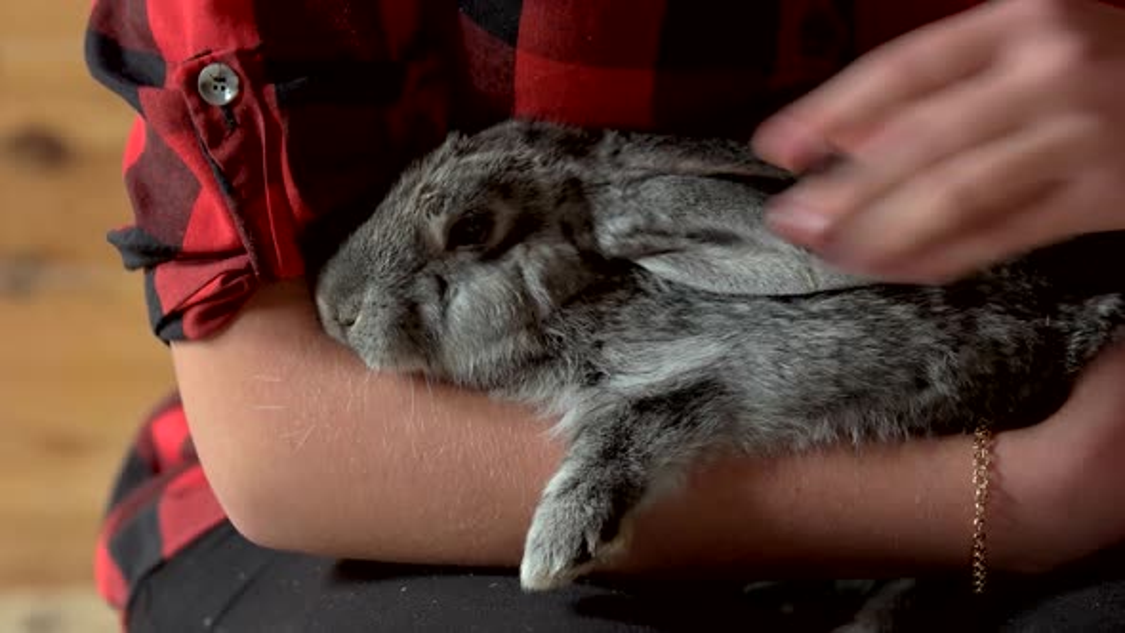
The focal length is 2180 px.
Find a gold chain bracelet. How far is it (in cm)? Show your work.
Position in the image: (981, 504)
Opposite edges: (979, 593), (982, 422)
Size in the image = √((982 − 979)² + (593 − 422)²) = 171 px
Actual size ≈ 5.3 cm
Depth = focal length × actual size ÷ size in the image = 2180 × 5.3 ÷ 171 = 67.6 cm
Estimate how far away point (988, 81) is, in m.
0.608
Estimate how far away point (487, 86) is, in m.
0.673
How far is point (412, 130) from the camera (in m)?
0.673
